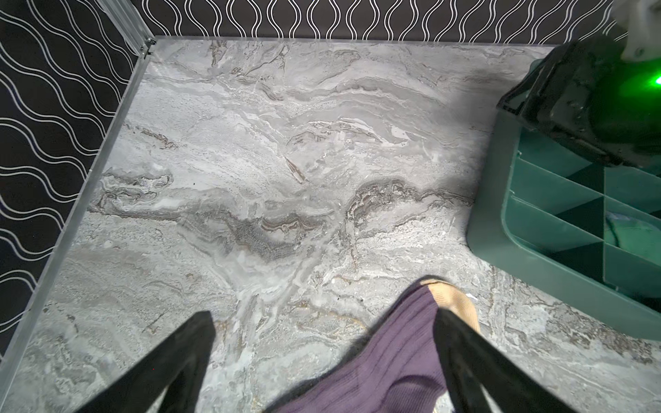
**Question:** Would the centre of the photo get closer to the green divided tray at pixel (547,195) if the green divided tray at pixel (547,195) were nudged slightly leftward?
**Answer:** yes

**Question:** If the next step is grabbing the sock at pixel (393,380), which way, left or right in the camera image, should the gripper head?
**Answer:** right

